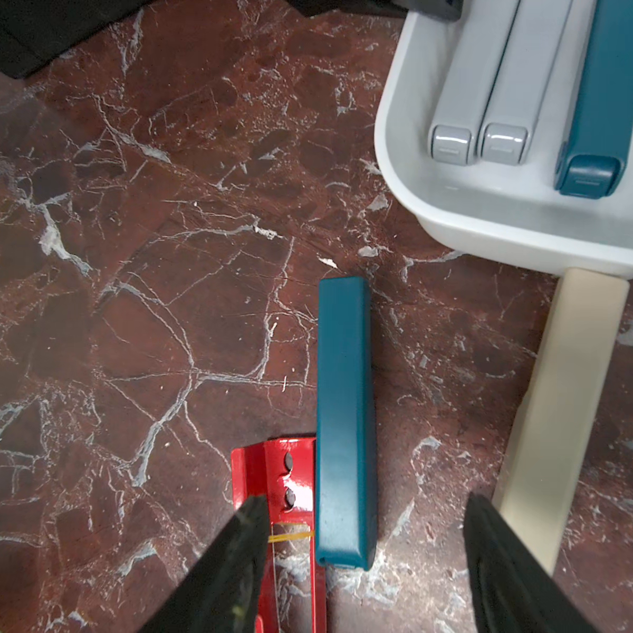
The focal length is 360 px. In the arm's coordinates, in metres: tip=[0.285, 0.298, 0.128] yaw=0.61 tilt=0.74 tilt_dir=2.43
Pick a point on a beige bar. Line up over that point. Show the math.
Beige bar: at (562, 404)
Going straight down, the gripper lands at: (408, 459)
Error right in the picture ≈ 0.074 m
Error up in the picture ≈ 0.029 m
Picture right, in the arm's axes = (cos(yaw), sin(yaw)) = (cos(0.61), sin(0.61)) = (0.820, 0.573)
Picture up, in the arm's axes = (-sin(yaw), cos(yaw)) = (-0.573, 0.820)
Move = error right × picture right + error up × picture up = 0.074 × (0.820, 0.573) + 0.029 × (-0.573, 0.820) = (0.044, 0.066) m
Goal = tip + move = (0.285, 0.298) + (0.044, 0.066) = (0.329, 0.364) m
Length of the move = √(0.044² + 0.066²) = 0.079 m
Lined up before the move (within 0.02 m)? 0.079 ≥ 0.02, so no
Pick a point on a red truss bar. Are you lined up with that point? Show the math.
Red truss bar: at (272, 470)
Going straight down, the gripper lands at: (408, 459)
Error right in the picture ≈ -0.084 m
Error up in the picture ≈ -0.008 m
Picture right, in the arm's axes = (cos(yaw), sin(yaw)) = (cos(0.61), sin(0.61)) = (0.820, 0.573)
Picture up, in the arm's axes = (-sin(yaw), cos(yaw)) = (-0.573, 0.820)
Move = error right × picture right + error up × picture up = -0.084 × (0.820, 0.573) + (-0.008) × (-0.573, 0.820) = (-0.064, -0.055) m
Goal = tip + move = (0.285, 0.298) + (-0.064, -0.055) = (0.221, 0.243) m
Length of the move = √((-0.064)² + (-0.055)²) = 0.084 m
Lined up (within 0.02 m)? 0.084 ≥ 0.02, so no
